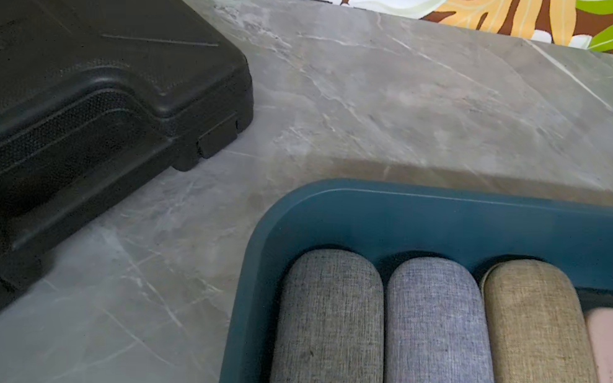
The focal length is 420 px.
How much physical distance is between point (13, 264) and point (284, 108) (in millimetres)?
196

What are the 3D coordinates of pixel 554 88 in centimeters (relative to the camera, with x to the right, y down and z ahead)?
(24.3, -9.4, 38.0)

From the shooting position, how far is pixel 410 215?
0.238m

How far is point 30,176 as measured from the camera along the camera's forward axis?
0.270 metres

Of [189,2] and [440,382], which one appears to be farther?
[189,2]

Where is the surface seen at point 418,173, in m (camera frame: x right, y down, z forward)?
(0.090, -0.013, 0.322)

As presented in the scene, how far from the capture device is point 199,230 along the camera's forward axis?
0.960 feet

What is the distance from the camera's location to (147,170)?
0.901ft

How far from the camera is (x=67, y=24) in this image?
0.937 ft

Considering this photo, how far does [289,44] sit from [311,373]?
0.271 metres

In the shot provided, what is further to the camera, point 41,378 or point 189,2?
point 189,2

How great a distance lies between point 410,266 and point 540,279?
8.4 centimetres

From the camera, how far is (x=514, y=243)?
24.9 cm

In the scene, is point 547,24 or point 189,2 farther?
point 547,24

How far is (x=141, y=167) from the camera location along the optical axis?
10.65 inches

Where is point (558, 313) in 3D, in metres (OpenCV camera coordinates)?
(0.152, 0.068, 0.224)

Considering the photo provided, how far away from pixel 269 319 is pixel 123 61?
164 millimetres

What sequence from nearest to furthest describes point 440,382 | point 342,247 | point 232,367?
point 232,367, point 440,382, point 342,247

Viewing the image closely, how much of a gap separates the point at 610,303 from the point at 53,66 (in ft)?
1.254

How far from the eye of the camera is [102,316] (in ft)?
0.862

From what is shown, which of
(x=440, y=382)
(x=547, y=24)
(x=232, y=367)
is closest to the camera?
(x=232, y=367)

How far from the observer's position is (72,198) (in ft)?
0.831

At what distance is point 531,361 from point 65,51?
312mm
